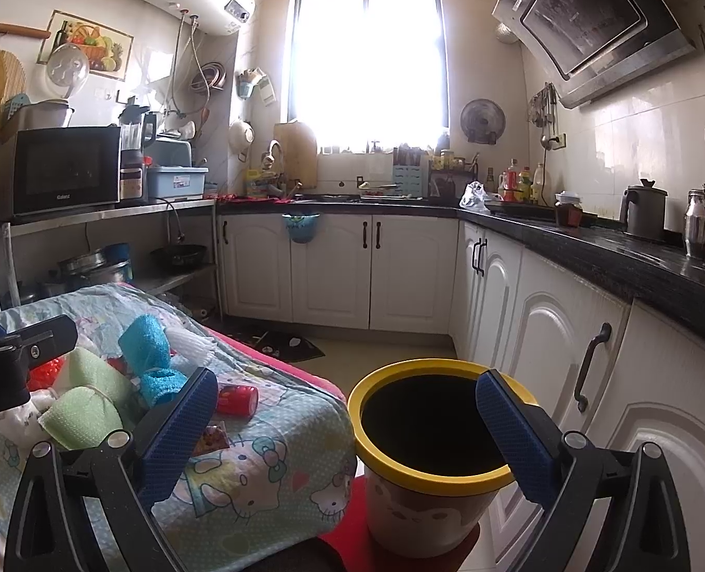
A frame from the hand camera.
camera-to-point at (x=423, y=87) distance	1.84 meters
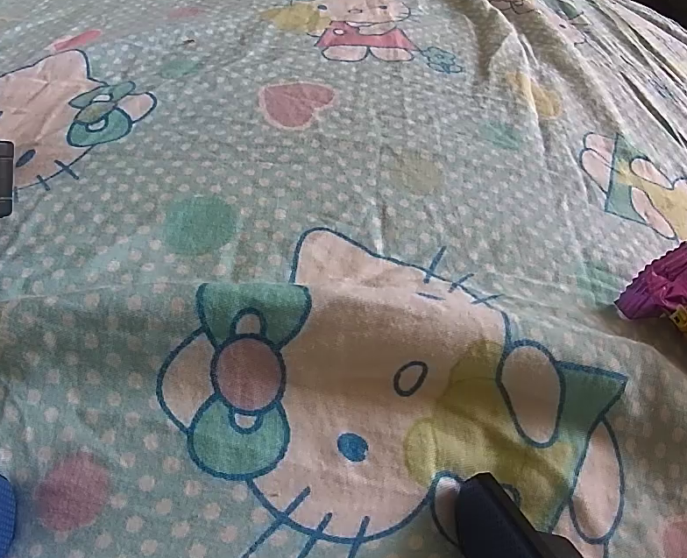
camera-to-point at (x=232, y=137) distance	0.19 meters
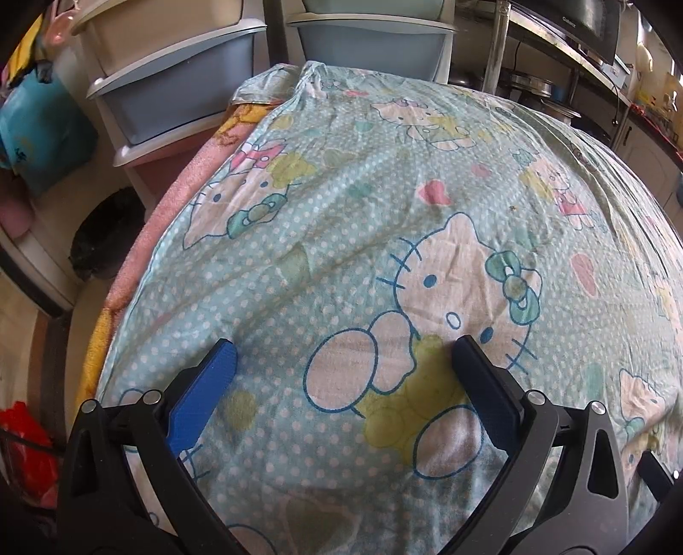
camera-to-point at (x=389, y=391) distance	0.10 meters
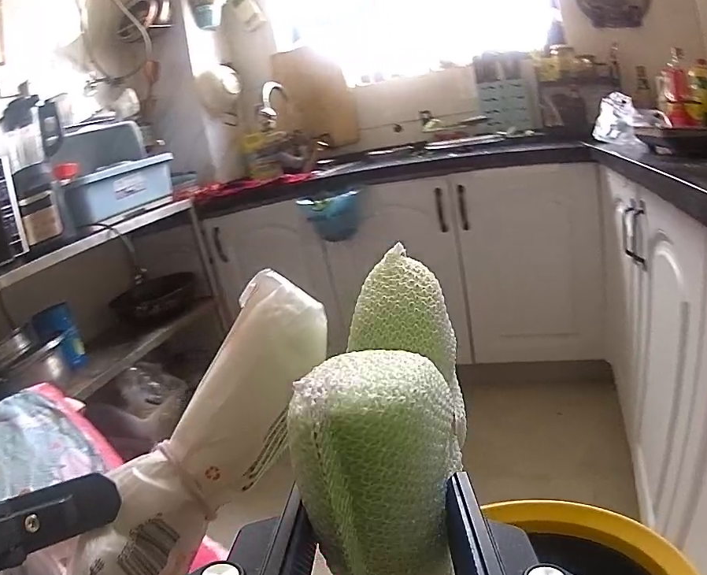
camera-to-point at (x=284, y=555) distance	0.08 meters
